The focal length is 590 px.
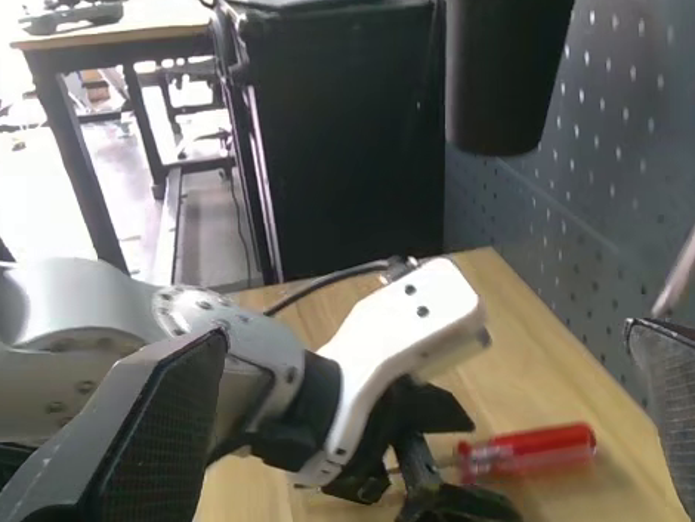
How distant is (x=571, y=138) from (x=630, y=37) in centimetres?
8.7

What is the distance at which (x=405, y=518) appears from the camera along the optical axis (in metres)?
0.28

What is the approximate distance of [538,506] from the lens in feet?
1.01

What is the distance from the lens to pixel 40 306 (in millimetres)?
205

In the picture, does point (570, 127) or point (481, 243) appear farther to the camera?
point (481, 243)

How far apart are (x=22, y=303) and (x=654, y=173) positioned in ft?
1.02

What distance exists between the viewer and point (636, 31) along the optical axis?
318 millimetres

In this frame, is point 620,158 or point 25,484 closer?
point 25,484

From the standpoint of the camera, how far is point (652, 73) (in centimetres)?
30.9

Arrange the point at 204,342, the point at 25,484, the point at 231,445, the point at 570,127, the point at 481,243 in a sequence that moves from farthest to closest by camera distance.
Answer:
the point at 481,243 > the point at 570,127 > the point at 231,445 > the point at 204,342 > the point at 25,484

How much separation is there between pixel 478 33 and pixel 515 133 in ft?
0.21

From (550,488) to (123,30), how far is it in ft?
3.48

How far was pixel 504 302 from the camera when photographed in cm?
48.9

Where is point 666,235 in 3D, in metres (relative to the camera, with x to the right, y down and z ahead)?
(0.177, -0.014, 0.317)

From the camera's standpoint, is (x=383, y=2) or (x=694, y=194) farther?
(x=383, y=2)

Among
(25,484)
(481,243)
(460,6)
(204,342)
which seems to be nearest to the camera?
(25,484)

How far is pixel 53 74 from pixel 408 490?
1.08 m

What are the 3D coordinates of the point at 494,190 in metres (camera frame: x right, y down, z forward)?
(0.138, -0.066, 0.549)

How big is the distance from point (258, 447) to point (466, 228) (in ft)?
1.43

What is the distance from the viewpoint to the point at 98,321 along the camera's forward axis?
20.7 cm

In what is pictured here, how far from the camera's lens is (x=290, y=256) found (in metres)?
0.81

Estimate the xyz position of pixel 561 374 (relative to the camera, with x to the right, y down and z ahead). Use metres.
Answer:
(0.151, 0.081, 0.402)

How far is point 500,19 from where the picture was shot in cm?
30.2
